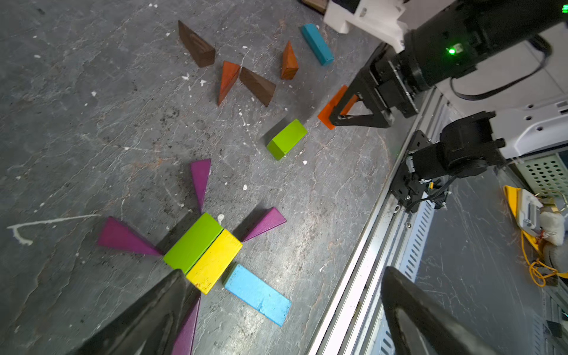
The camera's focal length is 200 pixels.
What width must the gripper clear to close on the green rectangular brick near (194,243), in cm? 2.9 centimeters
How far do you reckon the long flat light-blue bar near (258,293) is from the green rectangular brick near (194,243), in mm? 97 millimeters
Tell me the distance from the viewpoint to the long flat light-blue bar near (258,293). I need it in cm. 24.1 centimeters
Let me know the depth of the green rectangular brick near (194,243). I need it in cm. 21.7 centimeters
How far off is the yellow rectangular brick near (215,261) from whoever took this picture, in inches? 8.7 inches
